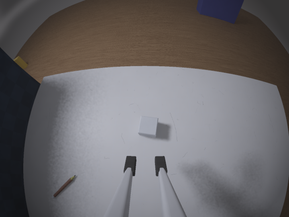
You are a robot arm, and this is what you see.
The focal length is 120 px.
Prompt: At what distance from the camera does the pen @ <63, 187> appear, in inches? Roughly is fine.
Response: 7 inches.

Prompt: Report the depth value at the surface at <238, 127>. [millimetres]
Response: 214 millimetres.

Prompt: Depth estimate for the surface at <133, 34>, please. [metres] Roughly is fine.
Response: 1.25 metres.

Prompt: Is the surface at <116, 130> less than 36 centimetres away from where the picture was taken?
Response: Yes.

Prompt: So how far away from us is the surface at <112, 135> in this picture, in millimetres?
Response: 229 millimetres.

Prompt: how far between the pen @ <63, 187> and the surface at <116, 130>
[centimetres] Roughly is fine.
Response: 20 centimetres.

